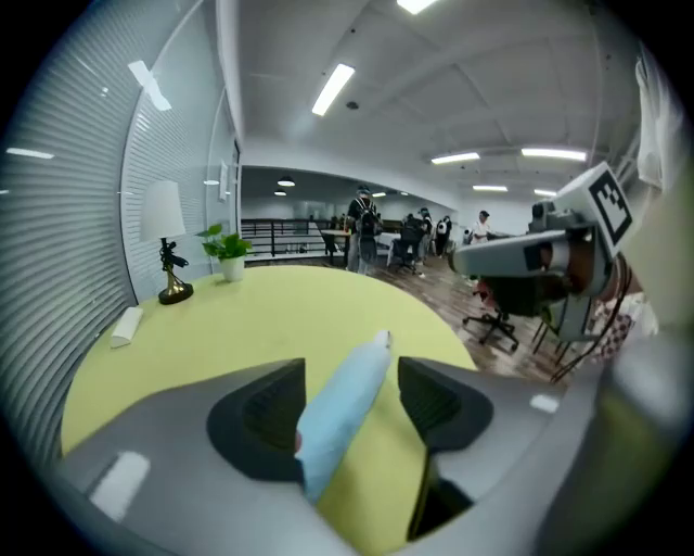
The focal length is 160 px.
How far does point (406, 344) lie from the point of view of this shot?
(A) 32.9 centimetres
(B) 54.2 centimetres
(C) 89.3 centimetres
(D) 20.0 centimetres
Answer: A
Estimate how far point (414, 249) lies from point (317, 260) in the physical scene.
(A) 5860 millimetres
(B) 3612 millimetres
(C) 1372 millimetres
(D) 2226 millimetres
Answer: D
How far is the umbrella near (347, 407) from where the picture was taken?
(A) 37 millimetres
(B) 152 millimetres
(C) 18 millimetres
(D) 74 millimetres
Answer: B
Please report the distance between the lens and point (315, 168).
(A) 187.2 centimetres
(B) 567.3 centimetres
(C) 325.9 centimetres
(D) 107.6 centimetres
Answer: C
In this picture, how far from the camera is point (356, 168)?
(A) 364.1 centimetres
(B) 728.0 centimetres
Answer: A
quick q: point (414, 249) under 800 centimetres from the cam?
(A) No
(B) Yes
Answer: B
